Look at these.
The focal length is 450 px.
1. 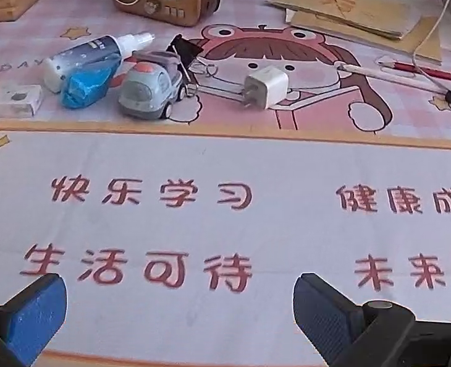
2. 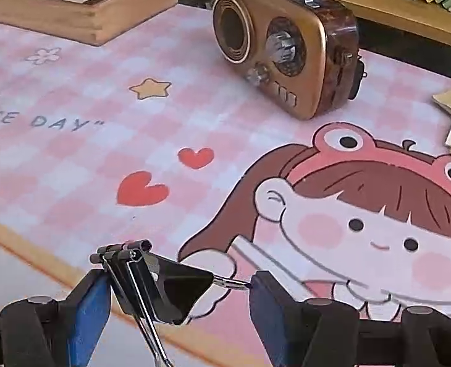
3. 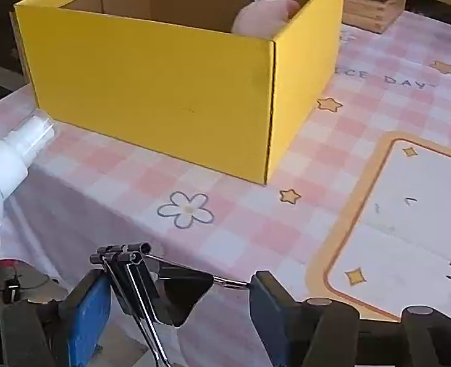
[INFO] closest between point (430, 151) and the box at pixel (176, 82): box at pixel (176, 82)
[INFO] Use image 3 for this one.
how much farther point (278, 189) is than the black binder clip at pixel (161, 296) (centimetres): 22.0
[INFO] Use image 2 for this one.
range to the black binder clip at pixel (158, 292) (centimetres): 12.9
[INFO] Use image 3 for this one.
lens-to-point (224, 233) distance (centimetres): 31.5
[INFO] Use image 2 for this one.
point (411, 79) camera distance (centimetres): 41.1
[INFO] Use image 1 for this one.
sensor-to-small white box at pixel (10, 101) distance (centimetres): 35.4
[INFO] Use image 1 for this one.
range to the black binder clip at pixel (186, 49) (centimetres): 38.3
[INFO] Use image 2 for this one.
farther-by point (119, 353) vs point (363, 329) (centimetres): 11.8
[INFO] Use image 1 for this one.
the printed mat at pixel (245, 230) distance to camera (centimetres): 28.5
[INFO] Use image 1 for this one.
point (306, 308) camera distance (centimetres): 12.4
